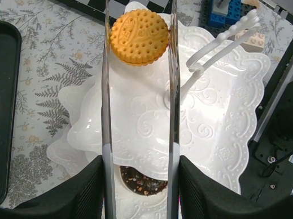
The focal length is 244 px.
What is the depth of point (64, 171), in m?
0.438
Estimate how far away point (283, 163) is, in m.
0.491
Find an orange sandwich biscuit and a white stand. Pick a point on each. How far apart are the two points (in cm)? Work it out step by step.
Orange sandwich biscuit: pixel (139, 37), depth ≈ 17.9 cm
White stand: pixel (222, 119), depth ≈ 21.8 cm
Difference across the image ≈ 9.5 cm
Depth difference = 21.8 - 17.9 = 3.9 cm
Straight-line distance = √(difference across the image² + depth difference²) = √(9.5² + 3.9²) = 10.3 cm
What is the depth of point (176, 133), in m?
0.142
